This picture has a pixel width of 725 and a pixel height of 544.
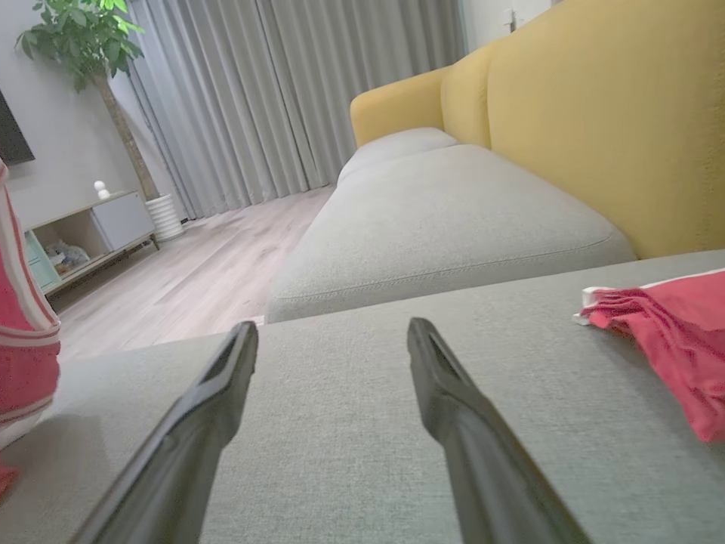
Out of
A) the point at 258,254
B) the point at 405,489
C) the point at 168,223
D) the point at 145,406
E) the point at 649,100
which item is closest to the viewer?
the point at 405,489

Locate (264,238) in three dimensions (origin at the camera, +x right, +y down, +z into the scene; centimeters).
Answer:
(-62.9, -21.6, 236.5)

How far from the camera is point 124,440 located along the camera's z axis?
0.859 ft

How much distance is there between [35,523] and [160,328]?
4.488ft

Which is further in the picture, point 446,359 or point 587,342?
point 587,342

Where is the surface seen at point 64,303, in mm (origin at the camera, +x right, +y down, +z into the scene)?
(-1841, 187, 2109)

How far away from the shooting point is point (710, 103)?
42.4 centimetres

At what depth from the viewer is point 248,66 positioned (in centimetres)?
330.8

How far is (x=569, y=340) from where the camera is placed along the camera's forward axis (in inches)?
10.61

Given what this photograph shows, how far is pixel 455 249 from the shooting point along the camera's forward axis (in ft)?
1.820

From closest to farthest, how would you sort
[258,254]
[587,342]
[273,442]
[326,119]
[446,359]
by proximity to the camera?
[446,359] < [273,442] < [587,342] < [258,254] < [326,119]

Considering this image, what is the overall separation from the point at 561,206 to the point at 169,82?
150.96 inches

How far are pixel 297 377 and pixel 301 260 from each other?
0.391 meters

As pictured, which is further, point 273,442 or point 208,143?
point 208,143

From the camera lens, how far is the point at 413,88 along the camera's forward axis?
2523mm

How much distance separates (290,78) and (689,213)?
344.0 cm

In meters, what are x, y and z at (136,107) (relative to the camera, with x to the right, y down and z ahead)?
(-2.136, -1.559, 3.422)

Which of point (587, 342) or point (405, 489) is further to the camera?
point (587, 342)

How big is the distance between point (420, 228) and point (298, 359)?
374mm

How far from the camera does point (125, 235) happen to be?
2514 millimetres

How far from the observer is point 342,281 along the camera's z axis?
1.867ft

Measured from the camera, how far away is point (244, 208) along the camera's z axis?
3.641 meters

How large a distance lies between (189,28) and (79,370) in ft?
12.350
